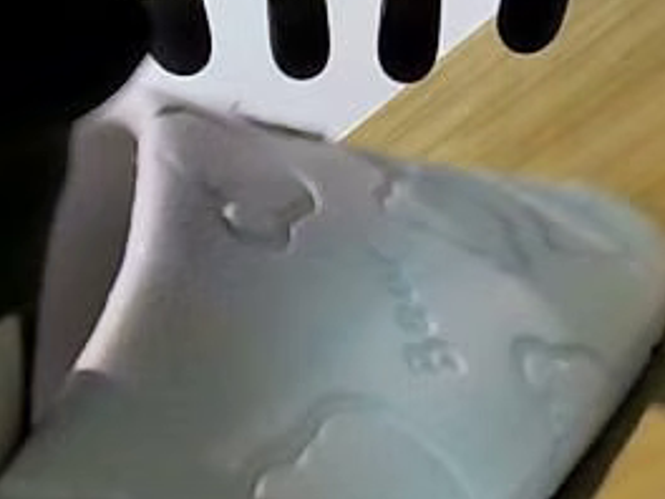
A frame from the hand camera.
Give the 3D distance separating the spot at x=389, y=376 and the spot at x=321, y=452. I need it in m. -> It's about 0.013 m.
Estimate, in the real 3D scene, the distance from the spot at x=401, y=238 to the spot at x=386, y=245. I need it in m. -> ~0.003 m
What's the distance from my viewpoint to the spot at x=321, y=311? I need it in m. -> The depth is 0.096 m.
distance camera the spot at x=472, y=356
I need it in m. -> Approximately 0.099 m.
Depth estimate for the spot at x=401, y=238, please. I need it in m. -> Estimated at 0.109 m.
